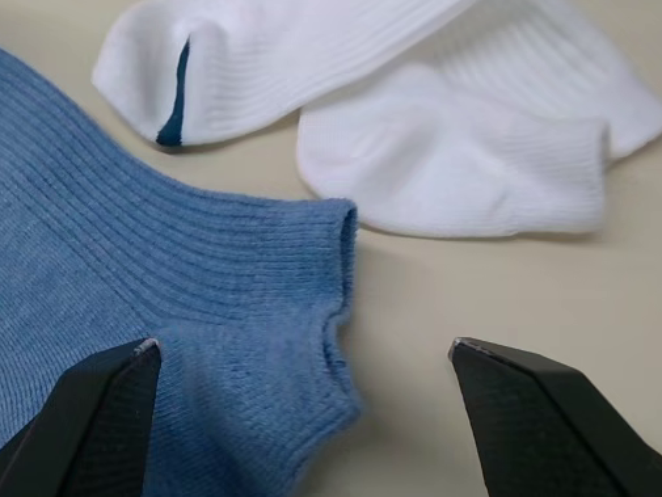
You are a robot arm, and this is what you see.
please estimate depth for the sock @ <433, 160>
about 13.6 centimetres

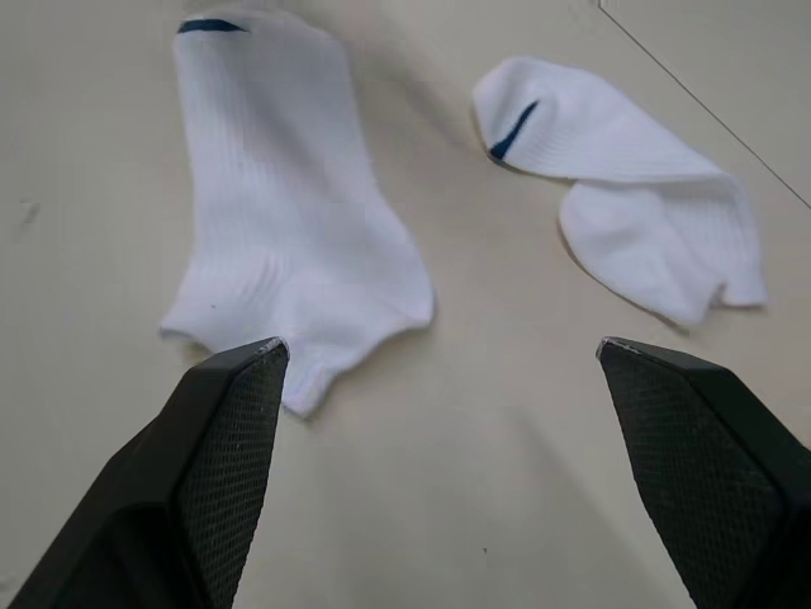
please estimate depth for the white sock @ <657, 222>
about 23.3 centimetres

